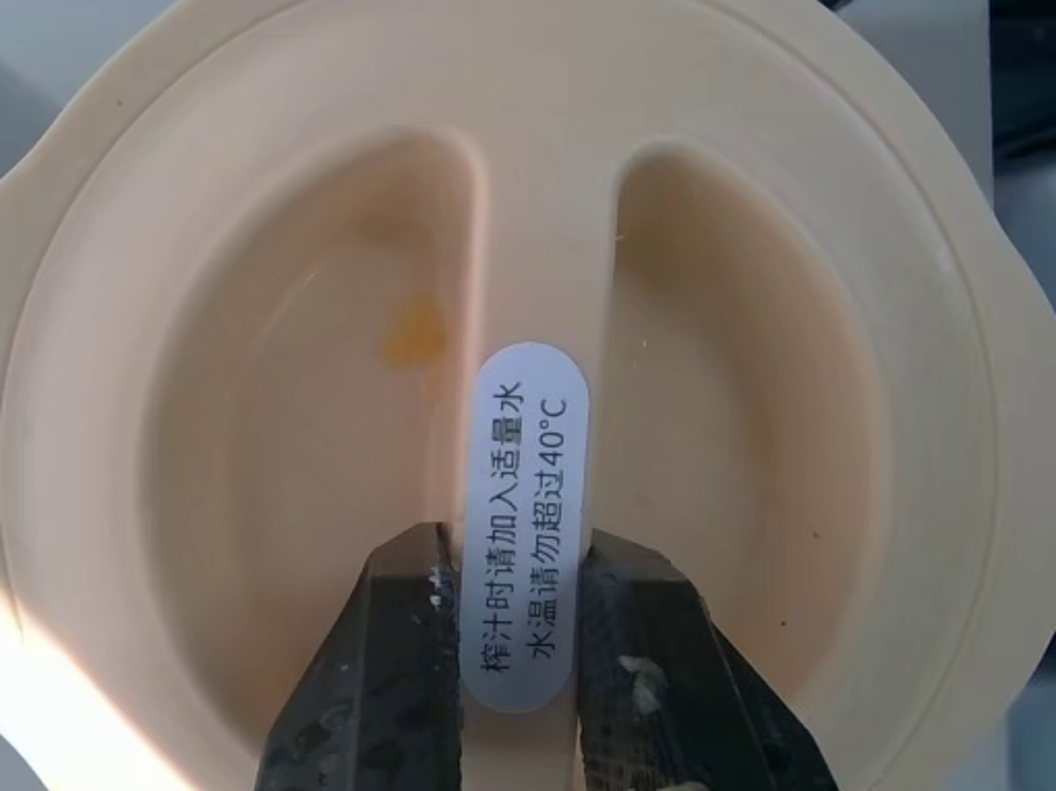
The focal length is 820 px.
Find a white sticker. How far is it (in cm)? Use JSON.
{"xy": [529, 396], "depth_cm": 8.8}
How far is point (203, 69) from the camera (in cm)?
9.3
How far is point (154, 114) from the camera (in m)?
0.093
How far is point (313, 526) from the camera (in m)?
0.112
